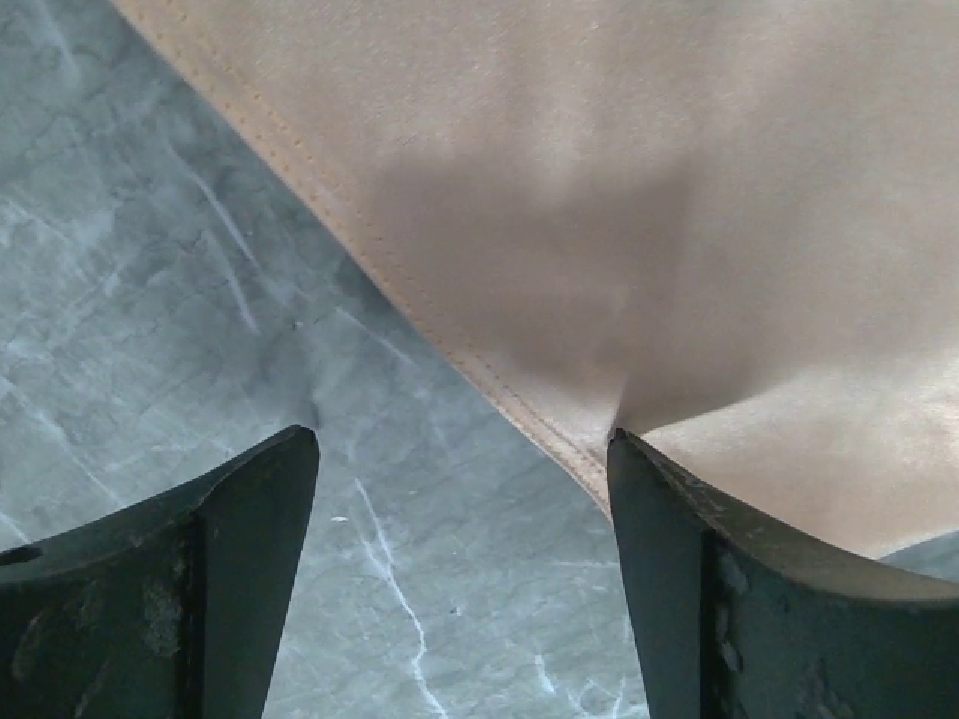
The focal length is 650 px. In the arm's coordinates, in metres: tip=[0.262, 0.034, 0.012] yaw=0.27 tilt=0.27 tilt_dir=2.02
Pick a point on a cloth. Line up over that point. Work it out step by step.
Cloth: at (731, 217)
Going straight down, the gripper lands at: (461, 421)
Gap right in the image ≈ 0.051 m
Gap up in the image ≈ 0.053 m
Image right, in the arm's axes = (cos(yaw), sin(yaw)) = (cos(0.27), sin(0.27)) = (0.964, 0.267)
Image up, in the arm's axes = (-sin(yaw), cos(yaw)) = (-0.267, 0.964)
Move = gap right × image right + gap up × image up = 0.051 × (0.964, 0.267) + 0.053 × (-0.267, 0.964) = (0.035, 0.065) m
Goal = tip + move = (0.262, 0.034) + (0.035, 0.065) = (0.297, 0.099) m
Length of the move = √(0.035² + 0.065²) = 0.074 m
Lined up before the move (within 0.02 m)? 0.074 ≥ 0.02, so no
